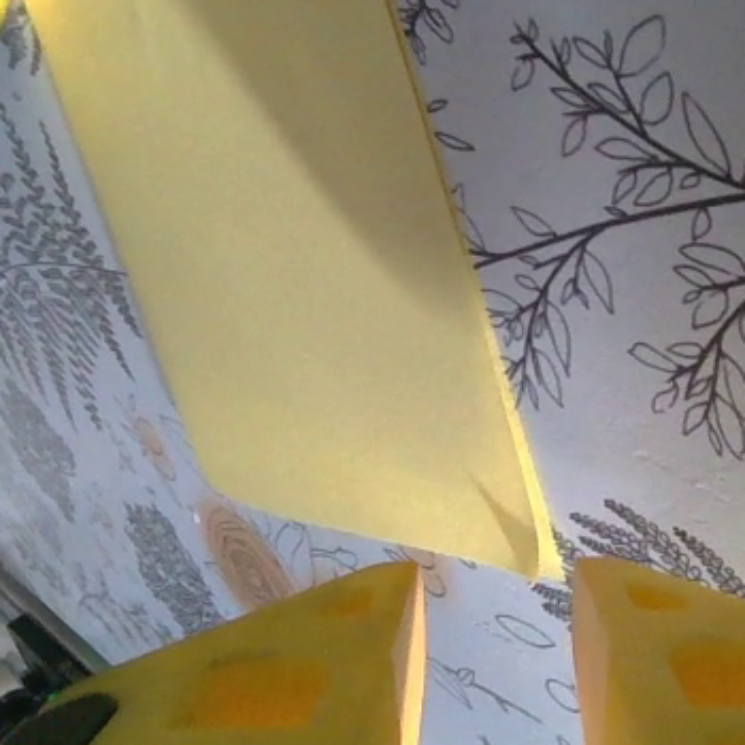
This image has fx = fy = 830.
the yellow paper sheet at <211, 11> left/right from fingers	Left by 1.6 inches
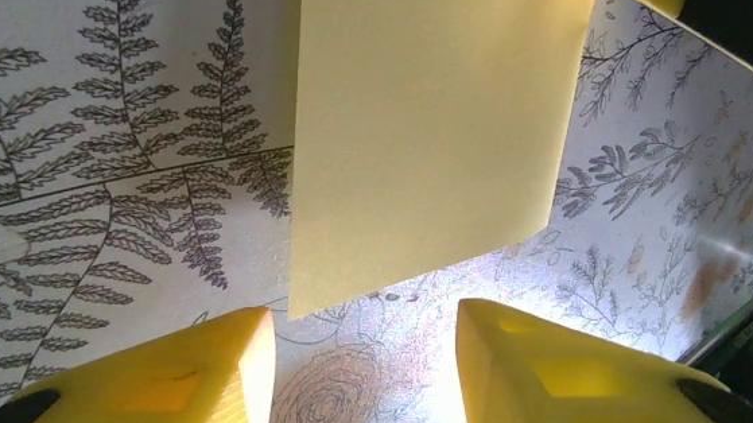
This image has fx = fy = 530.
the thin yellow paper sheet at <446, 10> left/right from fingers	Right by 0.7 inches
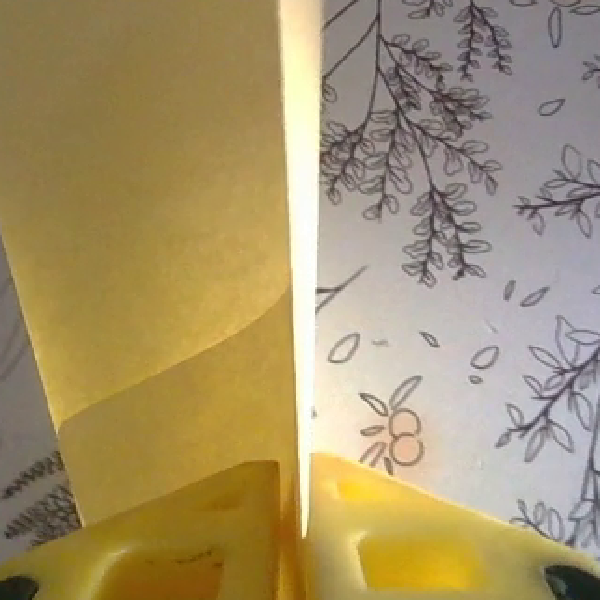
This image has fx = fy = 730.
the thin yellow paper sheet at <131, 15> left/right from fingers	Left by 1.2 inches
